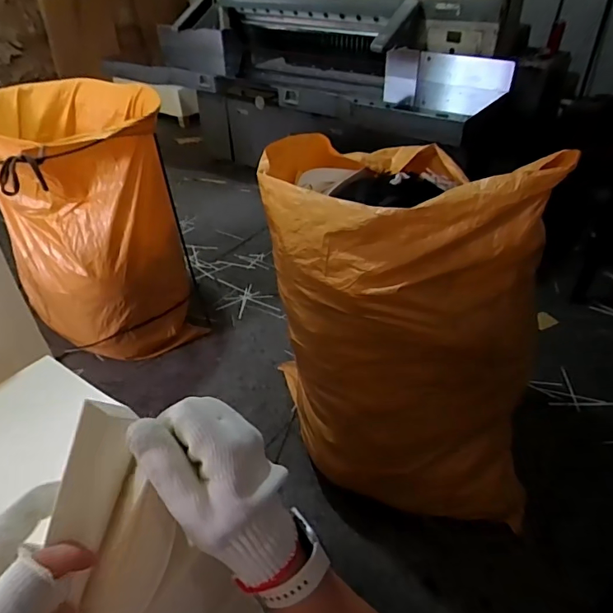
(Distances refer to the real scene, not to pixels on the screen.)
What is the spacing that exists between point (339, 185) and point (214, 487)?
52.65 inches

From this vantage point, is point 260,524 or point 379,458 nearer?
point 260,524

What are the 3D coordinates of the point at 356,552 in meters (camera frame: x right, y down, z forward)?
(0.158, 0.779, 1.477)

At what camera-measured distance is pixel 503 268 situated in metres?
1.13

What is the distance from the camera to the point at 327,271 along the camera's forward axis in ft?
3.81

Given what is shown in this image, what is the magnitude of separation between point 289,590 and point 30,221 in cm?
174.6

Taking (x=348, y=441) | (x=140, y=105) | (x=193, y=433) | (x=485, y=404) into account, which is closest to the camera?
(x=193, y=433)

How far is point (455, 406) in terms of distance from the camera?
1.29 meters

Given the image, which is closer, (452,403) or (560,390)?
(452,403)

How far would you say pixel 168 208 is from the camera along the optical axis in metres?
1.81

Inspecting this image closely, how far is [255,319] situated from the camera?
7.597ft

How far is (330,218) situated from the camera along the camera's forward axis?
1153mm

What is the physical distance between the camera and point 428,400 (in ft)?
4.29

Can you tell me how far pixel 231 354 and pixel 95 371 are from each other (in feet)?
1.92

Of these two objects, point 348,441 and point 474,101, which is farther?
point 474,101

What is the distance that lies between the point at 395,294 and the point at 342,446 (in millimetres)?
566

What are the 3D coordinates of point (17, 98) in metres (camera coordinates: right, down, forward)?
(-1.188, -0.856, 1.918)

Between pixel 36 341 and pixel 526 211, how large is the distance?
0.96 meters

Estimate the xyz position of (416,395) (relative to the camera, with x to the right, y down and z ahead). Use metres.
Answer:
(0.308, 0.248, 1.305)

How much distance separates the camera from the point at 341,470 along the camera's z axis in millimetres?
1469

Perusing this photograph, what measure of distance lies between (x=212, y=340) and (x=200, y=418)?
1.89m

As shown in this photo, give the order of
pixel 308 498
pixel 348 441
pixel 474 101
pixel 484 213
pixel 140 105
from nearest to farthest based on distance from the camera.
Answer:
pixel 484 213 → pixel 348 441 → pixel 308 498 → pixel 140 105 → pixel 474 101

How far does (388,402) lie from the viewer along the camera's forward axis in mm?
1340
